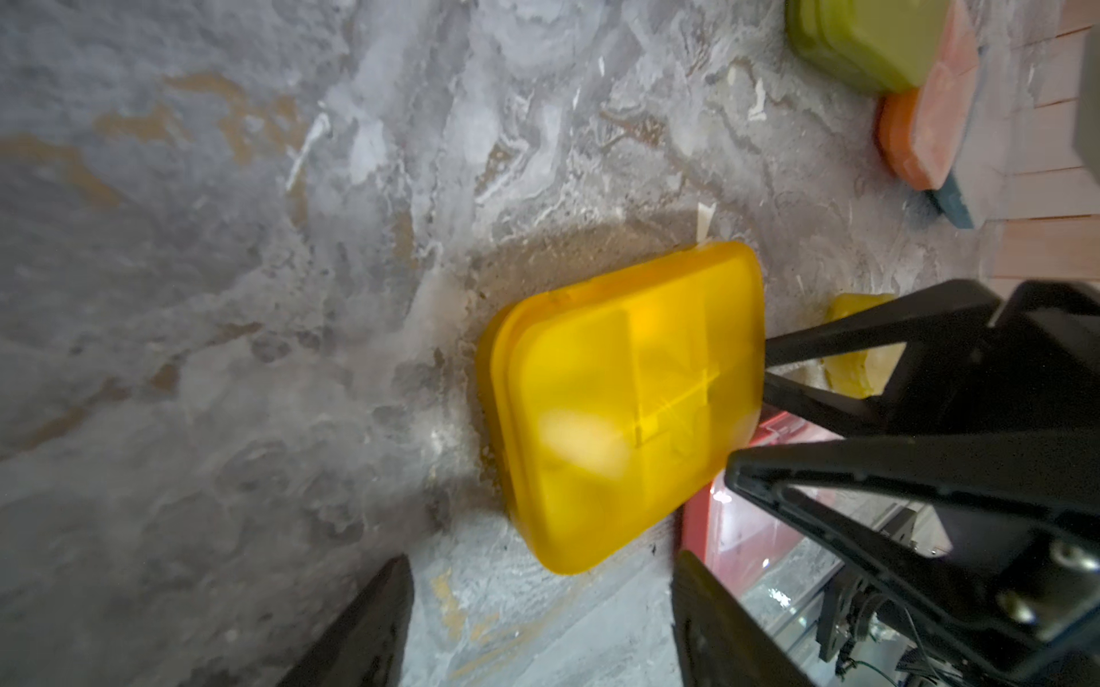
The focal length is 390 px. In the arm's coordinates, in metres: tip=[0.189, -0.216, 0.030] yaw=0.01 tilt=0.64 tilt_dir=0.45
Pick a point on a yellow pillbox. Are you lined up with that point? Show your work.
Yellow pillbox: pixel (625, 410)
Going straight down, the gripper lands at: (540, 569)
Error right in the image ≈ 0.024 m
Error up in the image ≈ 0.035 m
Image right, in the arm's axes = (cos(yaw), sin(yaw)) = (cos(0.01), sin(0.01)) = (1.000, 0.010)
Image up, in the arm's axes = (-sin(yaw), cos(yaw)) = (-0.010, 1.000)
Move = error right × image right + error up × image up = 0.024 × (1.000, 0.010) + 0.035 × (-0.010, 1.000) = (0.024, 0.035) m
Goal = tip + move = (0.189, -0.216) + (0.024, 0.035) = (0.213, -0.181) m
Distance to move = √(0.024² + 0.035²) = 0.042 m
Lined up (within 0.02 m)? 0.042 ≥ 0.02, so no
